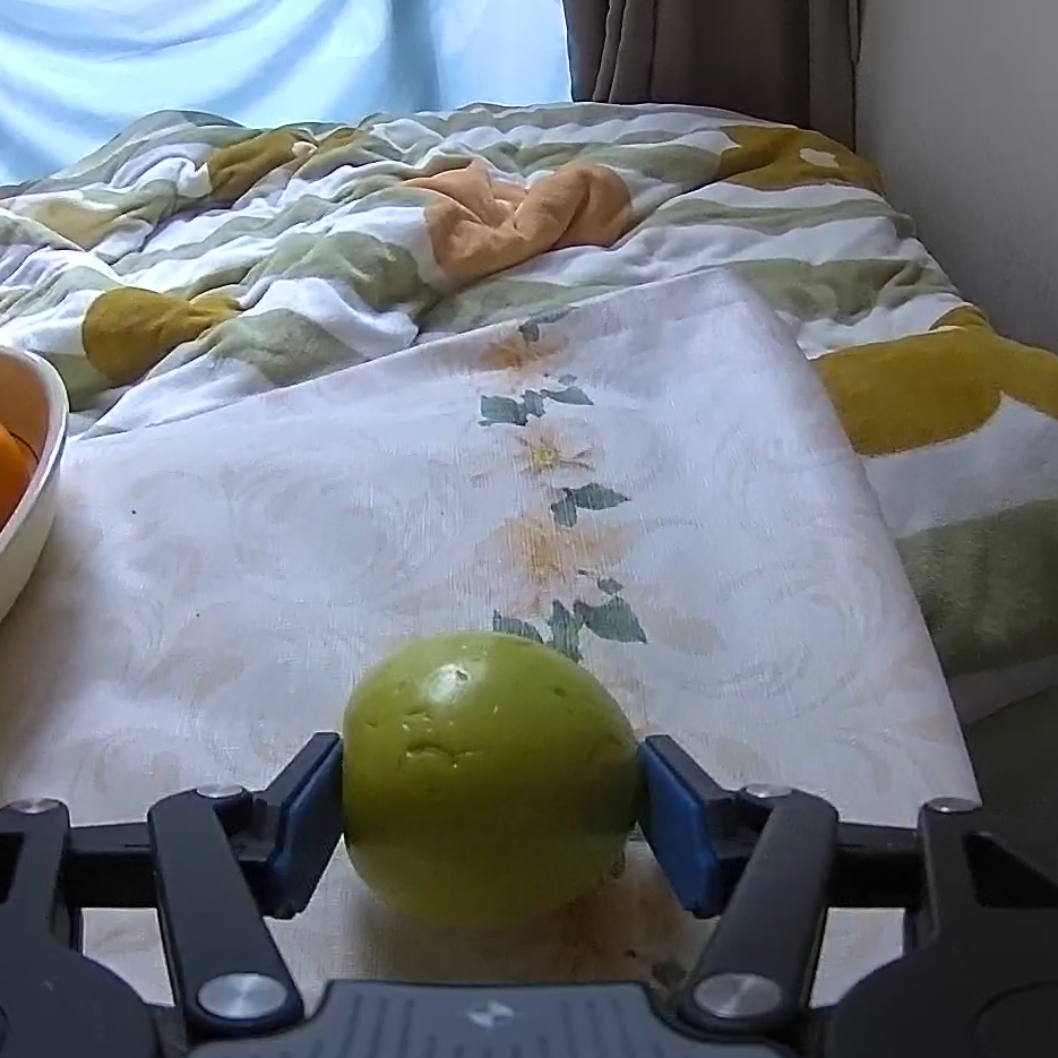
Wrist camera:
<question>Am I right that the green apple at 490,763 is wider than 66 mm? Write 1 for yes and 0 for no.</question>
<answer>0</answer>
<question>How far is the green apple at 490,763 from me, looking through this camera? I need it in mm. A rough figure will do.</question>
<answer>116 mm.</answer>
<question>What's the distance between the bowl at 19,389 and the green apple at 490,763? I need it in mm. A rough figure will do.</question>
<answer>236 mm.</answer>
